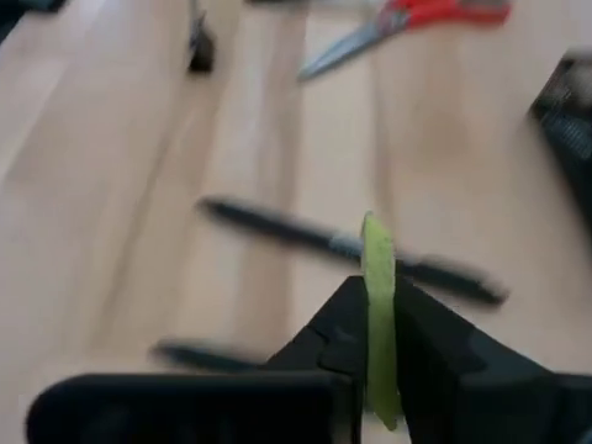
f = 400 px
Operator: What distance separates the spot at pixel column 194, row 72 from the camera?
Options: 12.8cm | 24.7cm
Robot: 24.7cm
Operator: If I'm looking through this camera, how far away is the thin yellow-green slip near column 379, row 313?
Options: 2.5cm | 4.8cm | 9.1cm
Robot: 9.1cm
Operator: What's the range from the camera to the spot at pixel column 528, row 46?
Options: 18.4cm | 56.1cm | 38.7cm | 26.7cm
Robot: 26.7cm
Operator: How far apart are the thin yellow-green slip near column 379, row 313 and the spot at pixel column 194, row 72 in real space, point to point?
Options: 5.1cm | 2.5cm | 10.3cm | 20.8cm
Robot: 20.8cm
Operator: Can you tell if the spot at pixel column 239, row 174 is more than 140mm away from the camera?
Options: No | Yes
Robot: Yes
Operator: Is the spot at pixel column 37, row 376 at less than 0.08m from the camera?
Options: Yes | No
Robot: No
